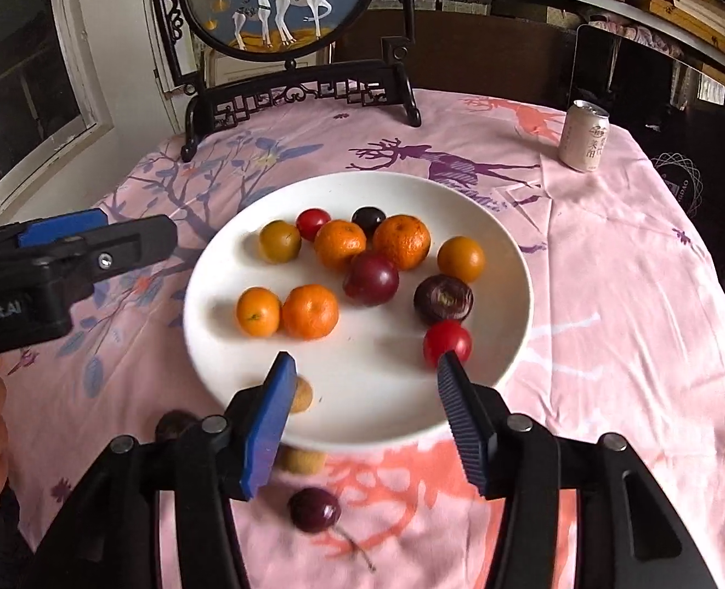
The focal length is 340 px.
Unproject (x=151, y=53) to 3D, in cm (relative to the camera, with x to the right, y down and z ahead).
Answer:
(-90.9, -99.5, 93.7)

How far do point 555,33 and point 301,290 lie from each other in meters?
1.14

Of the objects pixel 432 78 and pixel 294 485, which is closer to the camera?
pixel 294 485

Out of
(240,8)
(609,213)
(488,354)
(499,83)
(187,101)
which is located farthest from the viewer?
(187,101)

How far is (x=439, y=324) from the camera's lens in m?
0.20

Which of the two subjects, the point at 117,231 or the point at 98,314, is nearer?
the point at 117,231

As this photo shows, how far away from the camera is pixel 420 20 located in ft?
2.76

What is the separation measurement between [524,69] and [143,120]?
4.871ft

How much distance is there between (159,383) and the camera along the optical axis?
0.22 m

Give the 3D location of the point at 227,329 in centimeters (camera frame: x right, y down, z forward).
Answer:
(-10.2, 2.7, 24.1)

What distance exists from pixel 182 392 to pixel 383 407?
14.8cm

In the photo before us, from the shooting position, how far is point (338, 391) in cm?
21.1

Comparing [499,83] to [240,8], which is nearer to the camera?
[240,8]

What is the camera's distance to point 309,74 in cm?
45.3

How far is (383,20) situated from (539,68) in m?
0.57

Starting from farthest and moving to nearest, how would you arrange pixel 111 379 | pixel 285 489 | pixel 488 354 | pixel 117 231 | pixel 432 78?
pixel 432 78 → pixel 111 379 → pixel 488 354 → pixel 285 489 → pixel 117 231

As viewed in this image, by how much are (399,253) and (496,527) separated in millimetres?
199

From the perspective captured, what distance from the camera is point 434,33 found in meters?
0.86

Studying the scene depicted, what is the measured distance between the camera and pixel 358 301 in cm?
23.9

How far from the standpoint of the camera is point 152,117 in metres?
1.10

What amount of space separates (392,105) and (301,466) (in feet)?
1.83

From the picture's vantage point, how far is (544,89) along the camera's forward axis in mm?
841

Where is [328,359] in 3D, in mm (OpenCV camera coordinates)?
(-23, 44, 227)
